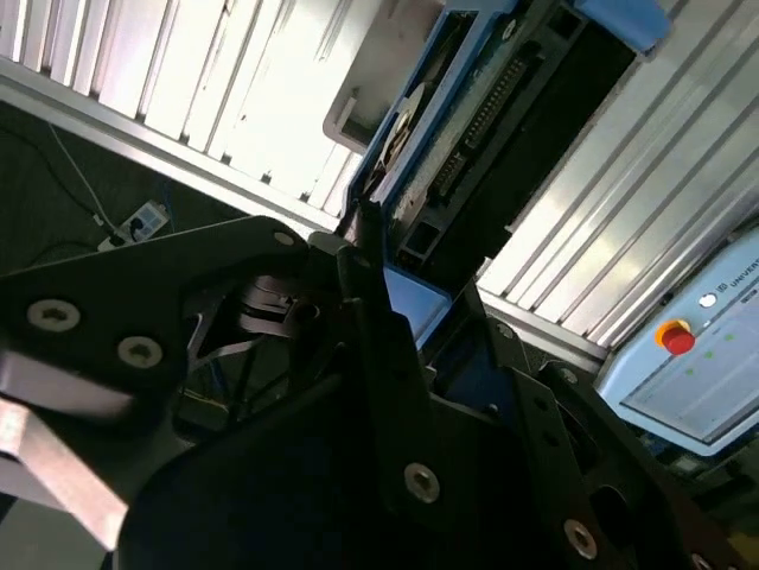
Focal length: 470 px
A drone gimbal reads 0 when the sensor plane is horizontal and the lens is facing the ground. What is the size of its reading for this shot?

31°

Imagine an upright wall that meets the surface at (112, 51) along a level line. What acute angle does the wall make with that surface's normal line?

0°

